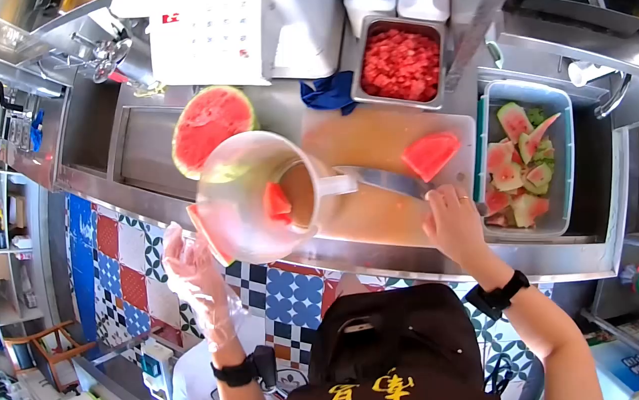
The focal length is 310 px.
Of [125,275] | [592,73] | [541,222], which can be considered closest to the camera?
[592,73]

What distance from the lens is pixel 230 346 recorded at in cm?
40.2

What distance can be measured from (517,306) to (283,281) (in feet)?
4.522

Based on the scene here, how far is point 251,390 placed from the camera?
39.6 cm

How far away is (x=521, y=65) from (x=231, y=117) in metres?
0.667

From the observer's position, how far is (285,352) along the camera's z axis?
1.647 meters

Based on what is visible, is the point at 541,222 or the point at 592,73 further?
the point at 541,222

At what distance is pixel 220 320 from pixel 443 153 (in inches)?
20.30

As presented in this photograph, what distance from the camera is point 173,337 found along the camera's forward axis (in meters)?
1.976

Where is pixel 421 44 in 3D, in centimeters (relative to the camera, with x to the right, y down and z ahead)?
(18.8, -28.7, 49.6)

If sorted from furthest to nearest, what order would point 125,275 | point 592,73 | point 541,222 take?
point 125,275
point 541,222
point 592,73

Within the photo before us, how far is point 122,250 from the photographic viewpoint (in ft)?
6.516

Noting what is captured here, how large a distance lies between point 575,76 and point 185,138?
2.956 ft

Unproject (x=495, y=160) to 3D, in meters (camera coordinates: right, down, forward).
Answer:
(0.452, -0.091, 0.697)

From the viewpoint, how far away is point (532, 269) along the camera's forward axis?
2.132 metres

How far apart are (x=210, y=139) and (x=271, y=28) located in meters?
0.304

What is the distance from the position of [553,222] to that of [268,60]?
754mm

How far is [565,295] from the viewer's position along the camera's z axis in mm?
1217

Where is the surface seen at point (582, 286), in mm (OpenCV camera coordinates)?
(1320, 534, 1124)

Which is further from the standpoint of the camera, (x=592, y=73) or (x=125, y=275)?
(x=125, y=275)

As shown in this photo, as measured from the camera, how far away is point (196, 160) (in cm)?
60.1

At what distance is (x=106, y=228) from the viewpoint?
6.694 ft
